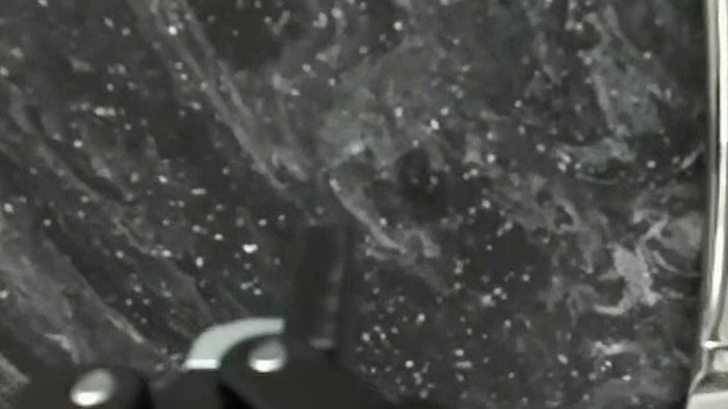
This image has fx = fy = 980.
Input: Next, the distance between point (681, 27) and point (6, 248). Give it in millimetres.
Output: about 138 mm
Input: How far apart are point (377, 346) and point (386, 10) in real space, point to point? Give it in millimetres.
Output: about 67 mm
Input: Does the gap between the lens and point (681, 27) exceed 100 mm? Answer yes or no.
Output: yes
Input: How far off is point (386, 10) from whoever took this picture? Give it in millimetres.
Output: about 184 mm
Input: How far is point (6, 248) from where the picture was taken? Give it in millimetres.
Output: about 199 mm
